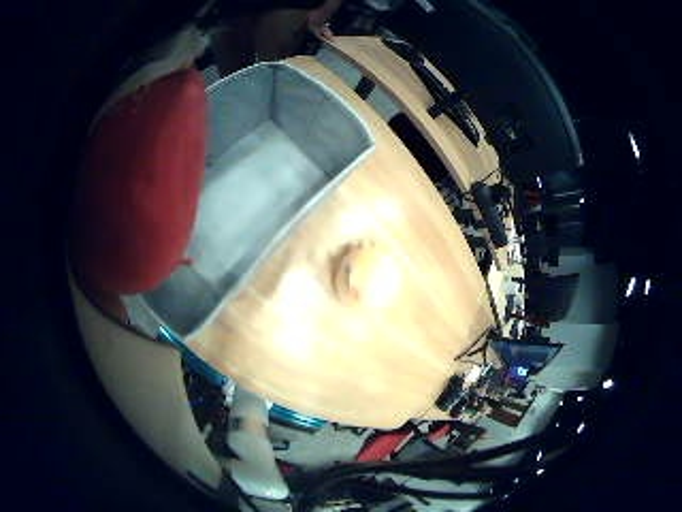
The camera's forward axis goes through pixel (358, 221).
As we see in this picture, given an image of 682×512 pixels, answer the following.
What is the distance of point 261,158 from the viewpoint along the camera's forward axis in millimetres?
270

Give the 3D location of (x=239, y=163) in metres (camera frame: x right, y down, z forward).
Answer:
(-0.226, -0.137, 0.251)

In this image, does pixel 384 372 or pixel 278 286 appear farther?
pixel 384 372

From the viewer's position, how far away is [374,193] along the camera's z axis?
0.381 metres

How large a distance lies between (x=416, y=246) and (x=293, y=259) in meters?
0.315

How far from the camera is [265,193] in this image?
0.890ft

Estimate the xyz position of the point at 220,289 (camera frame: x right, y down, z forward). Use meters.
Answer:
(-0.238, 0.096, 0.217)

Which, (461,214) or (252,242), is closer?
(252,242)

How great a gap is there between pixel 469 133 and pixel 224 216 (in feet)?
2.837

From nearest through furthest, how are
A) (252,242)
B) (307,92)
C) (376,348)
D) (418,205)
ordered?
(307,92) → (252,242) → (376,348) → (418,205)

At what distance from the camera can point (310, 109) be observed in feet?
0.691

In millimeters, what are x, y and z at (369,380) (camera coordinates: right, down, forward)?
(36, 392, 331)

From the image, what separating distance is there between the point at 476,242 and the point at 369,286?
1.197m

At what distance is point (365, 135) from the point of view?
197mm

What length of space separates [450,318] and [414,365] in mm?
205

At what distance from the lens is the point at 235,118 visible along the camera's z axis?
0.638 feet

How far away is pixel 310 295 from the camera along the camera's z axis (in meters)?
0.300

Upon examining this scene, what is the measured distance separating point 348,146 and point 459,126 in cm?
60.7

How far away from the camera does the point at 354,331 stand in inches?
12.98

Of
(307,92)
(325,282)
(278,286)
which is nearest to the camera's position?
(307,92)

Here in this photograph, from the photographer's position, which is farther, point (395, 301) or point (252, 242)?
point (395, 301)

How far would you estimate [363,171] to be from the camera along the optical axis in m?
0.374

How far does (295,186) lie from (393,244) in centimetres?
26.0
